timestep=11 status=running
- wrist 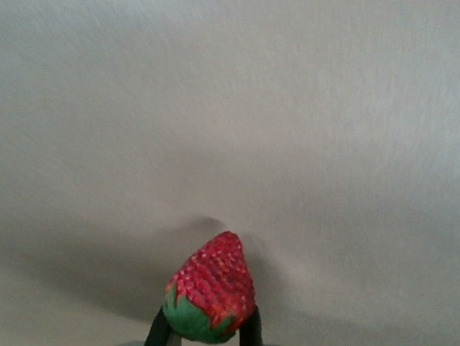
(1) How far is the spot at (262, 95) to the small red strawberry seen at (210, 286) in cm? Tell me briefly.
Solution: ~7.0 cm
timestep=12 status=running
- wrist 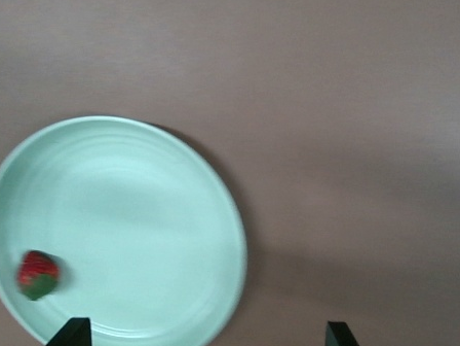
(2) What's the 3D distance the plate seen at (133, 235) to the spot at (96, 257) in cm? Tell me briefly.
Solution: Close to 3.8 cm.
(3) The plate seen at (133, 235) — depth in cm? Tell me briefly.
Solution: The camera is 31.2 cm from the plate seen at (133, 235).
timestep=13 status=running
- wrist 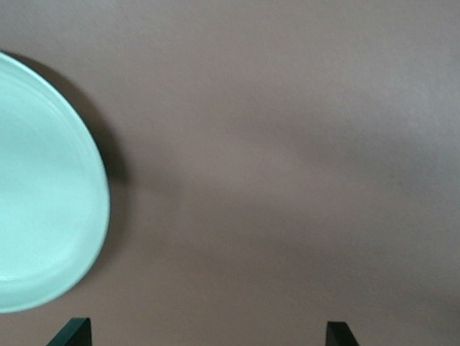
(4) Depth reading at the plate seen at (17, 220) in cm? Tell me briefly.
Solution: Somewhere near 30.4 cm.
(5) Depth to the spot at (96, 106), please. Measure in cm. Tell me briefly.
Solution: Maybe 28.6 cm.
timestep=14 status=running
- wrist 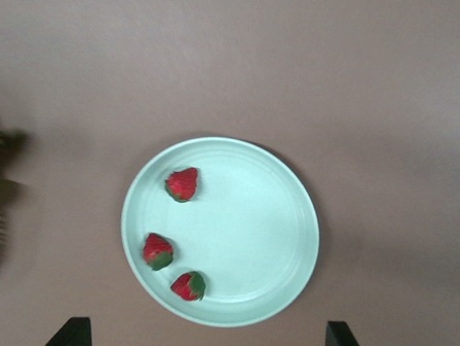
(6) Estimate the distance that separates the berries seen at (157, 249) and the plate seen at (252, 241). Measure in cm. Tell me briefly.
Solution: Roughly 9.9 cm in a straight line.
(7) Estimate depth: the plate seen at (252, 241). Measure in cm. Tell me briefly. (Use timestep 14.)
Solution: Its depth is about 41.0 cm.
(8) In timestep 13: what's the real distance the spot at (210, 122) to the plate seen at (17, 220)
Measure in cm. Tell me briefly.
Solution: Somewhere around 16.7 cm.
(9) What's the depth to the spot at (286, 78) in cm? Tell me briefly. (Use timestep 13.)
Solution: Looks like 28.3 cm.
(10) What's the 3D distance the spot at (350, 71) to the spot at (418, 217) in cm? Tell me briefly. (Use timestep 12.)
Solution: Best guess: 11.8 cm.
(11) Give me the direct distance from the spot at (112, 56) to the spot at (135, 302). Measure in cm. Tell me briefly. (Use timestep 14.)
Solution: About 26.9 cm apart.
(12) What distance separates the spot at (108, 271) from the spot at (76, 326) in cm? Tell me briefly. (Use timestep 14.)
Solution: Around 32.8 cm, point to point.
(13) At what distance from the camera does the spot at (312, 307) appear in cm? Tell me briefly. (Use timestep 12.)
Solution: 31.1 cm or so.
